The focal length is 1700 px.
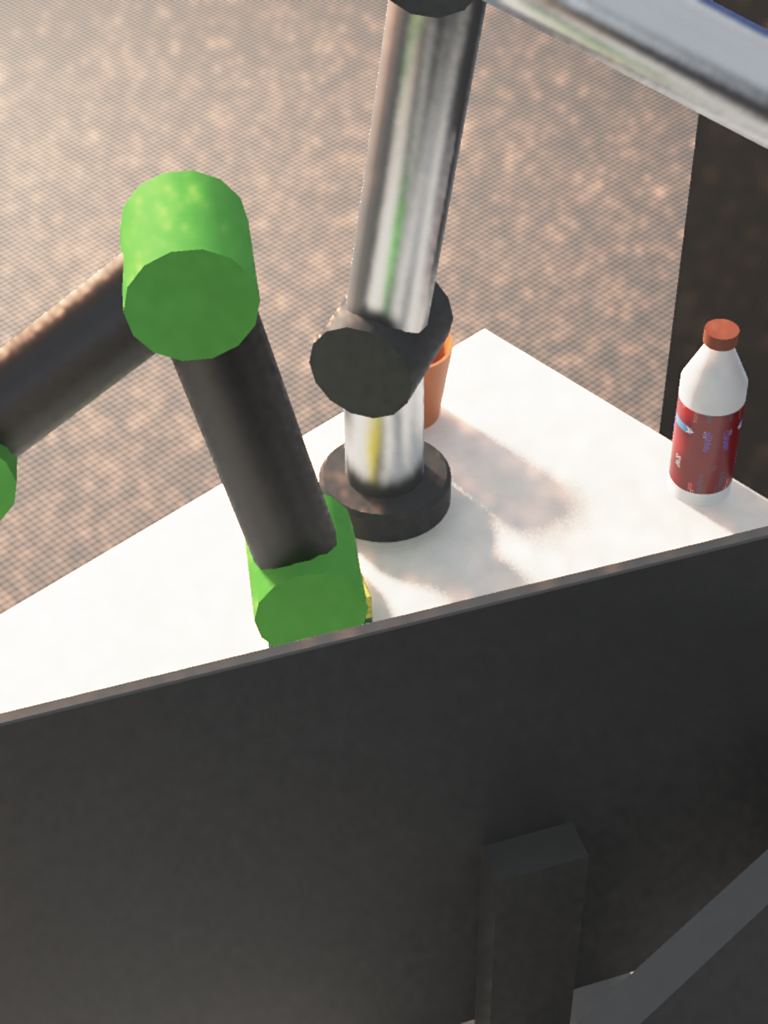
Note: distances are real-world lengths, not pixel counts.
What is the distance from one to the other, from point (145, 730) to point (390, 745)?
136mm

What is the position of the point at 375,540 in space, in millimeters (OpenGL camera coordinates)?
(-8, -26, -1543)

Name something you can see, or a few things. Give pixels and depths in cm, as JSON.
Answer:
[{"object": "bottle", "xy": [708, 419], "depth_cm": 150.9}]

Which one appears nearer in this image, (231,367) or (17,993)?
(17,993)

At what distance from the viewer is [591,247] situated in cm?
298.6

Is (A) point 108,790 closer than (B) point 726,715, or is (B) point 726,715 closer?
(A) point 108,790

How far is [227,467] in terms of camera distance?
3.852 feet

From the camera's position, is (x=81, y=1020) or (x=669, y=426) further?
(x=669, y=426)

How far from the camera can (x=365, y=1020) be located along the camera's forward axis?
3.431 ft

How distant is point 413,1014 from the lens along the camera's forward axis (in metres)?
1.06

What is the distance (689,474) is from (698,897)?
564mm

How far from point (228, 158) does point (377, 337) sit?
192.5 centimetres

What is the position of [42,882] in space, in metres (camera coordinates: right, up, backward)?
(-0.173, -0.188, -0.861)

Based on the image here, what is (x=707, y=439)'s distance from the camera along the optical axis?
5.000 ft

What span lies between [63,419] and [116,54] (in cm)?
259.4

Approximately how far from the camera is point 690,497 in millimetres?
1575

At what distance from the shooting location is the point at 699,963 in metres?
0.80

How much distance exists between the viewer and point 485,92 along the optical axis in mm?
3396
